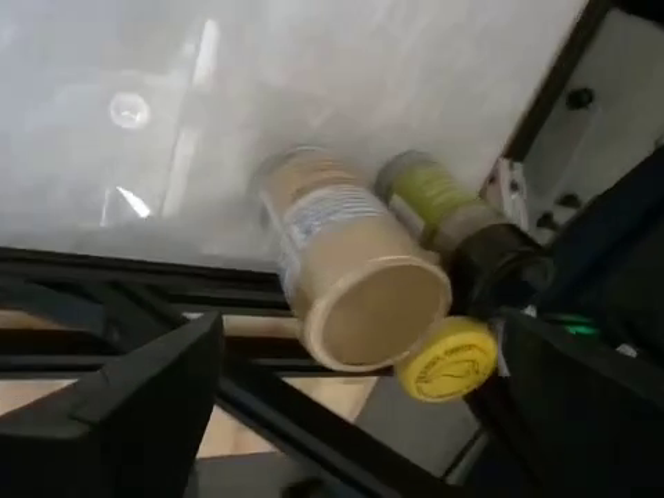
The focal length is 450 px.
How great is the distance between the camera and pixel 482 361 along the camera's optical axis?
218 millimetres

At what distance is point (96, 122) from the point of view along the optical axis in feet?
0.667

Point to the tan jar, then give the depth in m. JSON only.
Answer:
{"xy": [349, 282], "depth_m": 0.161}

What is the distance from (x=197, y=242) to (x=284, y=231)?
0.263ft

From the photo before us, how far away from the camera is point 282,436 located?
202mm

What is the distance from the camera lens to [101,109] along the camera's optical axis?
0.202 meters

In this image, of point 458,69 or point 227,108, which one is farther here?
point 458,69

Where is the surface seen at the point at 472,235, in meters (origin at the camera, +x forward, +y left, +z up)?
(0.205, -0.064, 0.006)

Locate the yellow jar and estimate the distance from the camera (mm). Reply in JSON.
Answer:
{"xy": [439, 352], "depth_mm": 208}

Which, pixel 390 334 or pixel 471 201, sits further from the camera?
pixel 471 201

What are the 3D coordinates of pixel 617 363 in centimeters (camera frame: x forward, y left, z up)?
(7.8, -4.9, -2.0)

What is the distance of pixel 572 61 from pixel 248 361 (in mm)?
259

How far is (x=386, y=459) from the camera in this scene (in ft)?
0.667

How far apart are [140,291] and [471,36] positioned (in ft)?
0.733

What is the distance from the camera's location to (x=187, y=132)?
22.0cm

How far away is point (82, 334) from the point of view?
0.846 feet

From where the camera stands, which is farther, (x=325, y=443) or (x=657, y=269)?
(x=657, y=269)

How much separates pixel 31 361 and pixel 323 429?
17.0 centimetres

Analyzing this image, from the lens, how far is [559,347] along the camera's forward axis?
0.280 feet
